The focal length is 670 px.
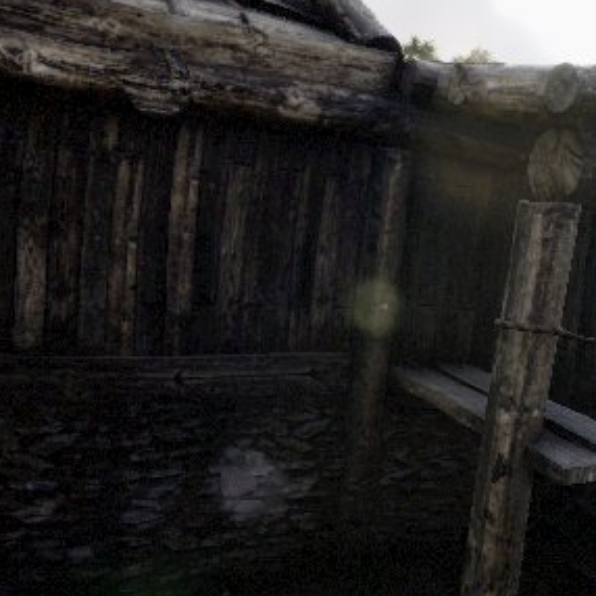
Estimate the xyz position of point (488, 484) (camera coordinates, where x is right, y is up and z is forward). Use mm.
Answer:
(1454, -1433, 4883)

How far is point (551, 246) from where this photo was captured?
4800 millimetres

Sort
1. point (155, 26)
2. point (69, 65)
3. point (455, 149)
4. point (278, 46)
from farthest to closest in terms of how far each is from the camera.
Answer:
point (455, 149)
point (278, 46)
point (155, 26)
point (69, 65)

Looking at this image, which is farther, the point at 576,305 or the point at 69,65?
the point at 576,305

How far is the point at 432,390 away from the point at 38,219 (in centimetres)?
365

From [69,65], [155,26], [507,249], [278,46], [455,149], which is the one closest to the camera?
[69,65]

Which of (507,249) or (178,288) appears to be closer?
(178,288)

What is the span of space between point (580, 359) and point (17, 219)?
6.30 metres

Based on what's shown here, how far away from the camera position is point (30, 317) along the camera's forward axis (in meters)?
5.50

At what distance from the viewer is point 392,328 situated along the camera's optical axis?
684 centimetres

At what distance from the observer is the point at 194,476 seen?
244 inches

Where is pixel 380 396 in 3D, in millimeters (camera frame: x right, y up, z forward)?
(860, -1056, 6824)

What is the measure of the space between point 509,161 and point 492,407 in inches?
127

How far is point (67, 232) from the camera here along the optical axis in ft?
18.7

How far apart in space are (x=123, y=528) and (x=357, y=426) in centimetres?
249

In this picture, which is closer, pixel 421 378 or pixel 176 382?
pixel 176 382

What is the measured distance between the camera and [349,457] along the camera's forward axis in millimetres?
6809

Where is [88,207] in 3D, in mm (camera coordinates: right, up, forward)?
(-1712, 704, 5688)

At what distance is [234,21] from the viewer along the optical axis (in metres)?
6.54

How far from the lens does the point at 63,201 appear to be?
5.67m

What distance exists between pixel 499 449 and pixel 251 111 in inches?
140

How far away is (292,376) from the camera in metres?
6.49

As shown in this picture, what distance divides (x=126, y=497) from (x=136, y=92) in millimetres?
3470
